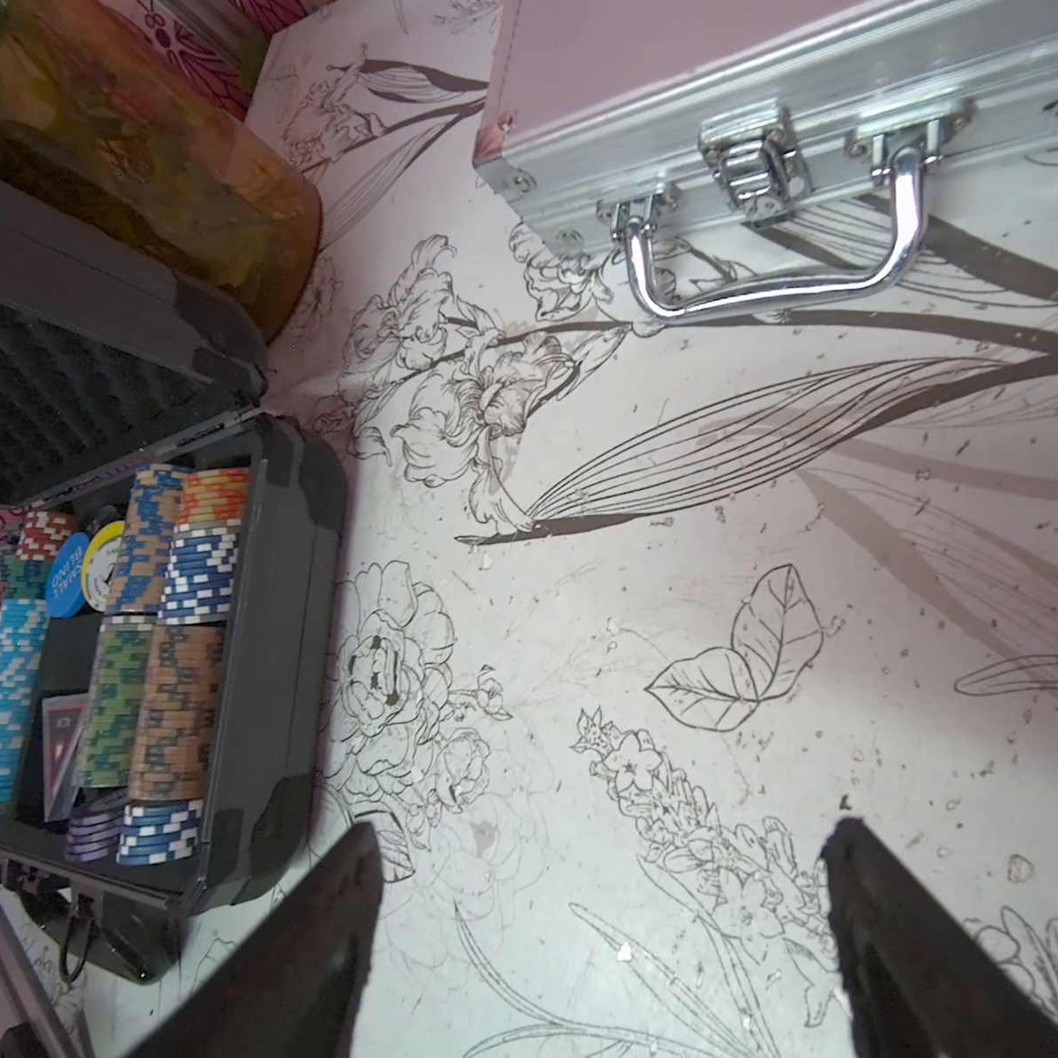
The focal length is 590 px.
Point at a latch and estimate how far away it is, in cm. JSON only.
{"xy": [748, 145], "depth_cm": 19.6}
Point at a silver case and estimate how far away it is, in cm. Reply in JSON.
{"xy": [1031, 63], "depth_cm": 16.2}
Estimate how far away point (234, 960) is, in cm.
6.8
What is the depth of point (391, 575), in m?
0.301
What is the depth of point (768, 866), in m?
0.183
